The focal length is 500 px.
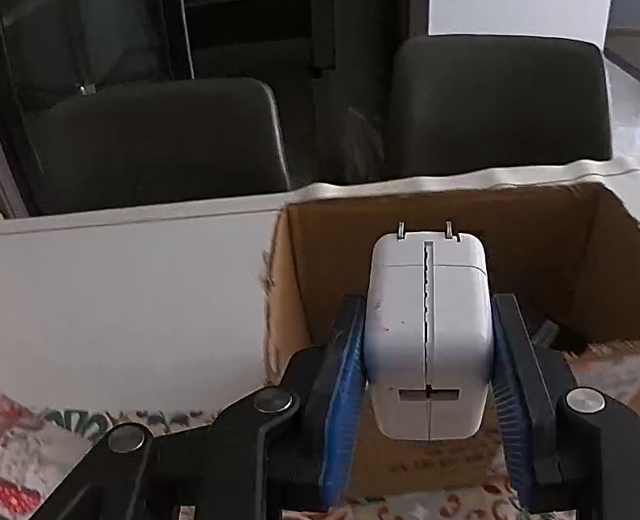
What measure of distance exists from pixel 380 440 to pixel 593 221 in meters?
0.229

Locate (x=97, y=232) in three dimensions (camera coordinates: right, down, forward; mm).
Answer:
(-286, -25, 587)

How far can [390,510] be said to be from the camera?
31.6 cm

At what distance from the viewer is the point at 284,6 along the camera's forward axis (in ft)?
9.507

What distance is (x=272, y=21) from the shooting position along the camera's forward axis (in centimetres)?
296.3

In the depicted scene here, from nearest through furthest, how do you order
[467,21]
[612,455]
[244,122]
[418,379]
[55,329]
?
[612,455] < [418,379] < [55,329] < [244,122] < [467,21]

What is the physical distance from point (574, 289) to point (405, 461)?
0.713 feet

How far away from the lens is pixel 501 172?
1.953ft

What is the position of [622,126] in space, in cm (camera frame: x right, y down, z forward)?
(154.0, -66.2, 212.9)

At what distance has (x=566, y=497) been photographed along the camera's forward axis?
0.067 m

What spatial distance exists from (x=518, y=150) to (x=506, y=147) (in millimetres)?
21

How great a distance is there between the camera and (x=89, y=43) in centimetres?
135.2

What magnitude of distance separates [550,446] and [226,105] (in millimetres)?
610

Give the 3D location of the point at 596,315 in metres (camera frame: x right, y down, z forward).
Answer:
(0.212, 0.050, 0.344)

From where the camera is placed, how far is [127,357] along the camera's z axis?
44.1 centimetres

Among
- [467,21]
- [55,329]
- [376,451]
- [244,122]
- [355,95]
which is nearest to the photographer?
[376,451]

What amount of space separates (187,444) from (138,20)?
1527mm

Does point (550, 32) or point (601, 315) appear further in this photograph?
point (550, 32)

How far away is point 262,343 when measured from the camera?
443mm

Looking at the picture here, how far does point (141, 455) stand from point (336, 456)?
34mm

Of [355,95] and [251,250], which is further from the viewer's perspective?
[355,95]

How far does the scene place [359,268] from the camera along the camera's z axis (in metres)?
0.363
